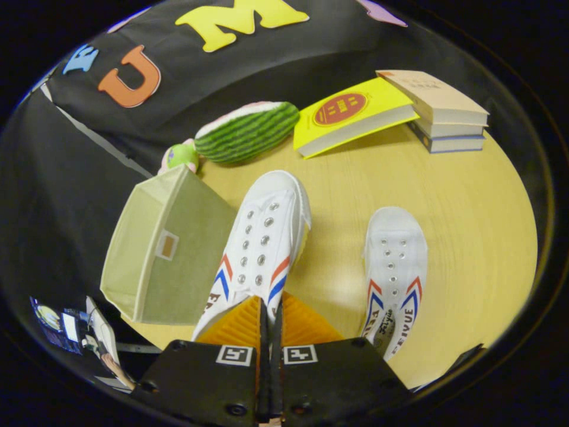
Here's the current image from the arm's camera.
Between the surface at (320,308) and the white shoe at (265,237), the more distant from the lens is the surface at (320,308).
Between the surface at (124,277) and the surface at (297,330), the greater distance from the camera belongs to the surface at (124,277).
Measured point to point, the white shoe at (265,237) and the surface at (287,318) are 3 inches apart.
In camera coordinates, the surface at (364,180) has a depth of 13 inches.
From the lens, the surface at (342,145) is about 15 inches away.
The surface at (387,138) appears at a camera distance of 14 inches.
